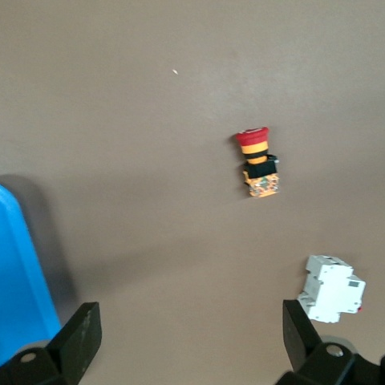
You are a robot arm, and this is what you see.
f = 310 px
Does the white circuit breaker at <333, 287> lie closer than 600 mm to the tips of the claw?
yes
